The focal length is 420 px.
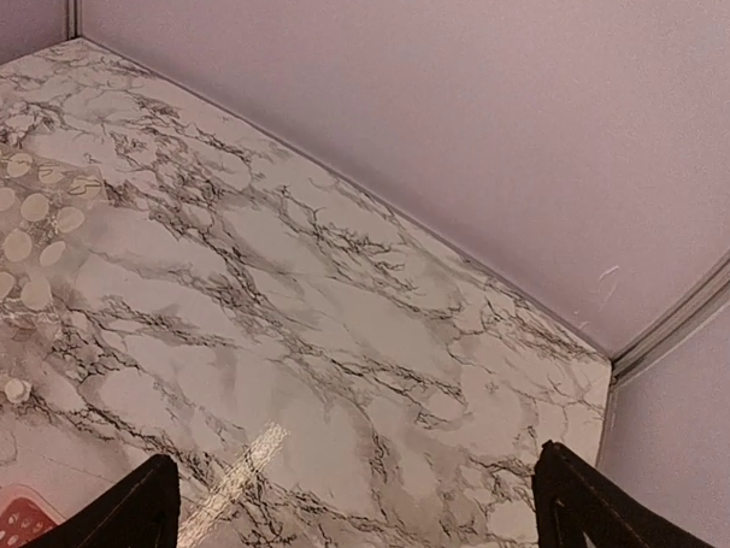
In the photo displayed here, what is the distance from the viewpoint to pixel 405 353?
0.381 metres

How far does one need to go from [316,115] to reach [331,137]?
0.038 meters

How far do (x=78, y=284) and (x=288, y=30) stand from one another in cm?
39.5

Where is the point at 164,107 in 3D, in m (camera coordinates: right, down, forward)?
(-0.290, -0.242, 0.524)

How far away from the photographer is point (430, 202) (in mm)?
512

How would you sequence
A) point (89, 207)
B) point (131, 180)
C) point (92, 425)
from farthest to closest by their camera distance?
point (131, 180)
point (89, 207)
point (92, 425)

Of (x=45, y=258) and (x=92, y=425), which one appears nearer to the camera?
(x=92, y=425)

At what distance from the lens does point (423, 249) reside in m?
0.485

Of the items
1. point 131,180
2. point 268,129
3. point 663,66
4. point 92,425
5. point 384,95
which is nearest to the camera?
point 92,425

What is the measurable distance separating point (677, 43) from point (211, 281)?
1.647 feet

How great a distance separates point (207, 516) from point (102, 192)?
0.349 metres

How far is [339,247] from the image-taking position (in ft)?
1.459

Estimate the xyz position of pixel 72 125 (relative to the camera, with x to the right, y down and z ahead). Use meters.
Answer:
(-0.397, -0.203, 0.445)

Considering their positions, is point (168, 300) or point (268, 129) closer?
point (168, 300)

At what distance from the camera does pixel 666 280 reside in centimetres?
40.2

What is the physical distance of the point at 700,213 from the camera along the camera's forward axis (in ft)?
1.135

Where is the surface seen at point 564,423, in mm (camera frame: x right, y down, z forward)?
(209, 155, 382)

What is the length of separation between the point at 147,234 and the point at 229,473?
0.807ft

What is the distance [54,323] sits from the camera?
0.927 feet

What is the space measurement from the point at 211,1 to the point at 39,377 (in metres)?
0.542

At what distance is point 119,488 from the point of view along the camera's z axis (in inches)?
2.80

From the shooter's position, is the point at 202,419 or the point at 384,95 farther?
the point at 384,95

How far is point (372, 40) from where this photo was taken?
431 millimetres
